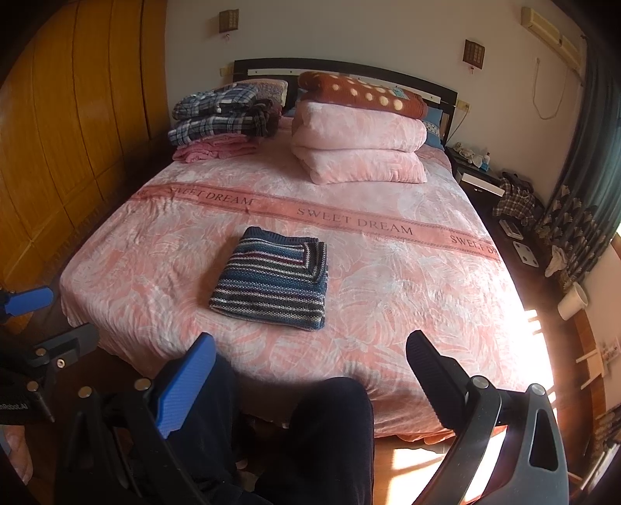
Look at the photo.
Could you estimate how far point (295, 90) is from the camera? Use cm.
165.0 centimeters

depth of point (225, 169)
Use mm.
1027 millimeters

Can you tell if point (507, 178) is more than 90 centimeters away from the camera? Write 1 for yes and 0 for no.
1

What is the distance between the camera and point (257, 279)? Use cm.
52.9 centimeters

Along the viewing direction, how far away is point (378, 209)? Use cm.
88.5 centimeters

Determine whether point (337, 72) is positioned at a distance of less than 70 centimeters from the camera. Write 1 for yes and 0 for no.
0

